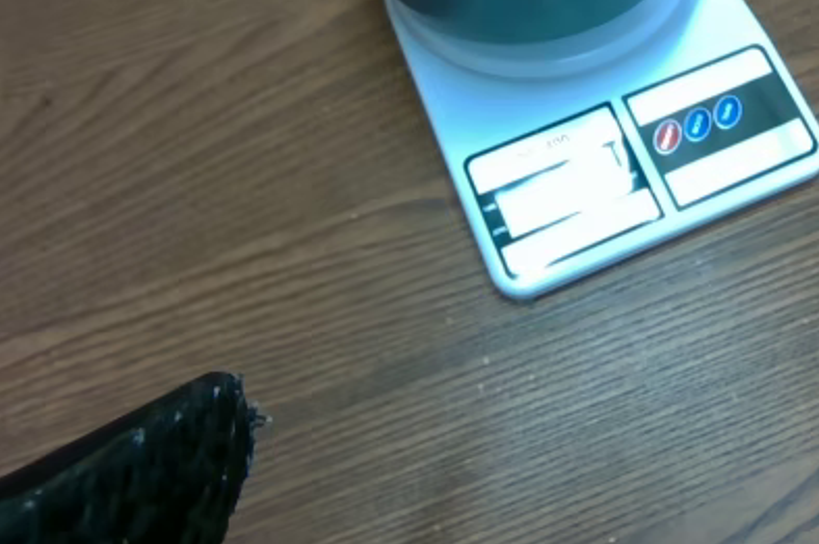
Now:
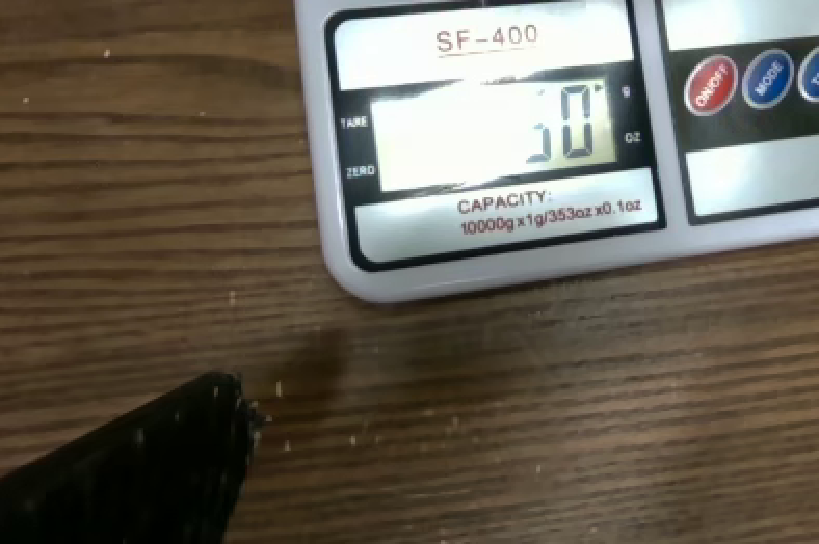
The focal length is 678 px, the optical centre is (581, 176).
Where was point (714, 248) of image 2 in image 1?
[698, 221]
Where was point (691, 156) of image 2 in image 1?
[667, 176]
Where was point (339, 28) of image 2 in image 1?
[470, 164]
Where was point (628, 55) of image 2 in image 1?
[618, 134]
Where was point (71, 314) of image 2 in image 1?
[372, 349]
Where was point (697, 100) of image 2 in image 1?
[662, 146]
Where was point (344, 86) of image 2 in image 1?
[479, 192]
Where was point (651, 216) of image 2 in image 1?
[656, 213]
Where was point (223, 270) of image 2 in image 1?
[441, 307]
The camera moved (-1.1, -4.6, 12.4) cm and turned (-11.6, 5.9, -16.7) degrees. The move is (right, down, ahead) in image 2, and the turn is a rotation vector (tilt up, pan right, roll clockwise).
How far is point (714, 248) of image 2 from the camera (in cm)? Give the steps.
Same point in image 1: (698, 221)
Lens distortion: small
Without the rotation = (698, 221) rotated by (11.6, -5.9, 16.7) degrees = (630, 107)
Disparity in y = 107 - 248 = -141 px
Pixels from centre = 107 - 176 = -69 px
Depth = (focal length · move down - pixels from centre · move ahead) / disparity = (678 · (-4.6) - (-69) · 12.4) / (-141) = (-3118.8 - (-855.6)) / (-141) = -2263.2 / (-141) = 16.1 cm
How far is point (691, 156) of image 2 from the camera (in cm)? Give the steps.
Same point in image 1: (667, 176)
Lens distortion: small
Without the rotation = (667, 176) rotated by (11.6, -5.9, 16.7) degrees = (615, 54)
Disparity in y = 54 - 156 = -102 px
Pixels from centre = 54 - 176 = -122 px
Depth = (focal length · move down - pixels from centre · move ahead) / disparity = (678 · (-4.6) - (-122) · 12.4) / (-102) = (-3118.8 - (-1512.8)) / (-102) = -1606 / (-102) = 15.7 cm
